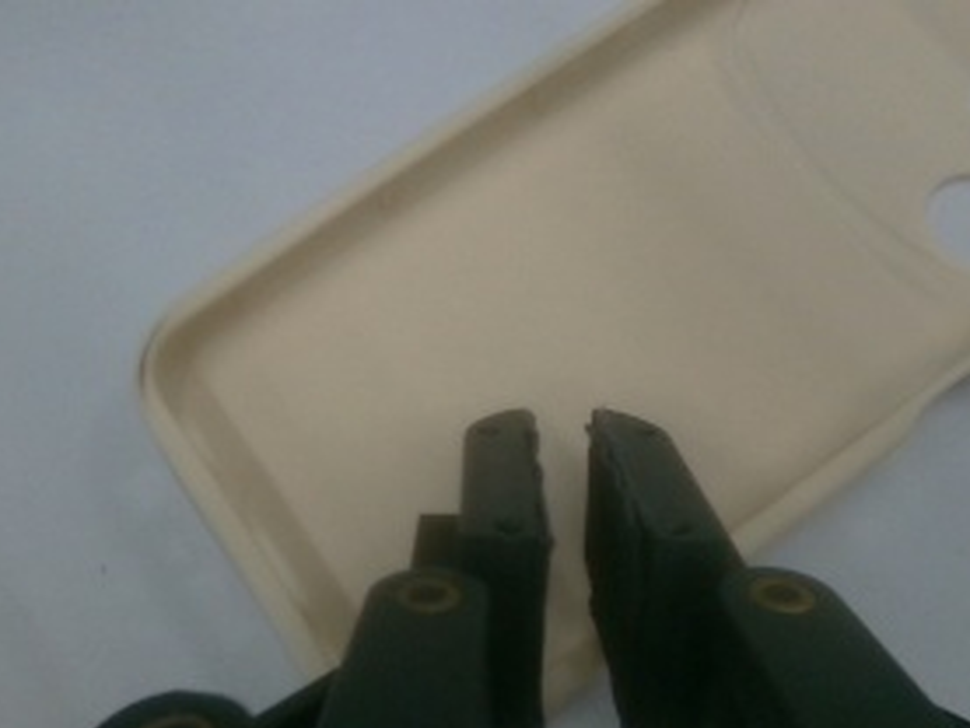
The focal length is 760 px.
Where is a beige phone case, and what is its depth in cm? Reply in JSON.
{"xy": [653, 250], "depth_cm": 12.9}
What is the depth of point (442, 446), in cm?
12.3
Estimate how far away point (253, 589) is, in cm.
11.9
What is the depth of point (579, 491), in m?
0.101
